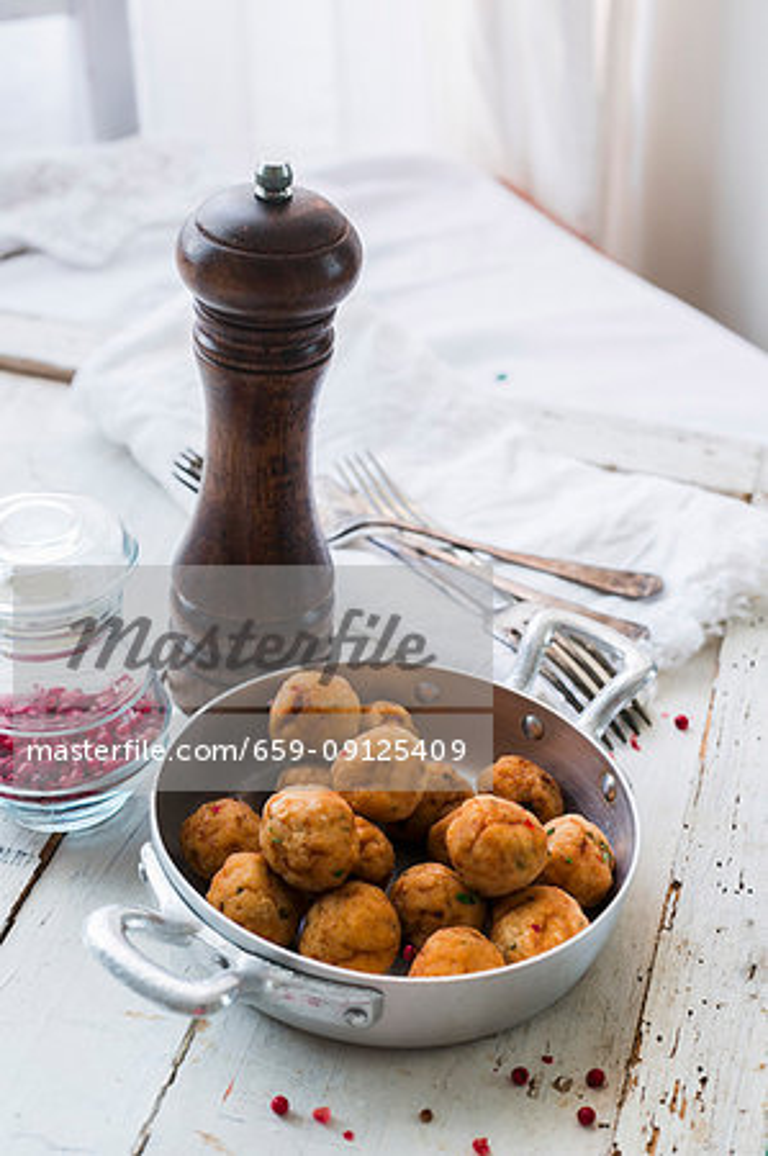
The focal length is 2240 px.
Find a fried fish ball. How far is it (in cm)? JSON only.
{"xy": [309, 838], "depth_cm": 76.7}
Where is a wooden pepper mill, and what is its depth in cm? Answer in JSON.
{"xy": [258, 422], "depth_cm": 86.7}
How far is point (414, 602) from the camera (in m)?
1.00
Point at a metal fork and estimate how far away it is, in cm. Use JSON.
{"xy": [463, 543], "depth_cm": 101.4}
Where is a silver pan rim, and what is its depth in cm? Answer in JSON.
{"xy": [386, 980], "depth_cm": 73.4}
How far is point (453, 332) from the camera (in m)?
1.26
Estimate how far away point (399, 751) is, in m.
0.81
